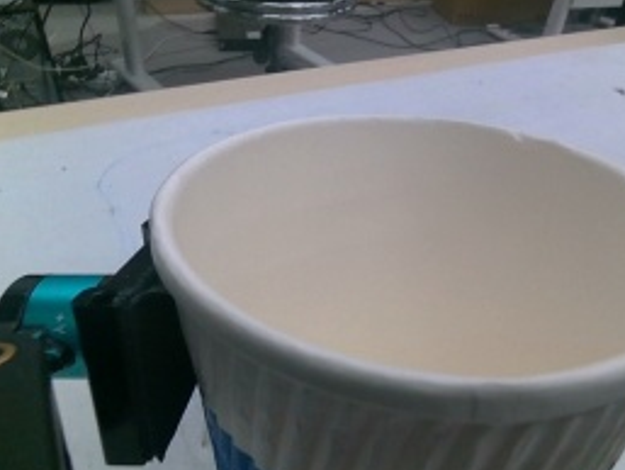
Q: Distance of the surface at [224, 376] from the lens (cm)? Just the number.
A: 6.8
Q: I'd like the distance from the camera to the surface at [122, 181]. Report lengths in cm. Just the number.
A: 25.5
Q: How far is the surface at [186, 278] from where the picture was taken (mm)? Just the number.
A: 67
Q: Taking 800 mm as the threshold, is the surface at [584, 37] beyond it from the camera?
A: nope
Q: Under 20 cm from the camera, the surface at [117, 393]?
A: yep
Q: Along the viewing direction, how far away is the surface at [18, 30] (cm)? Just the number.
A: 136.7
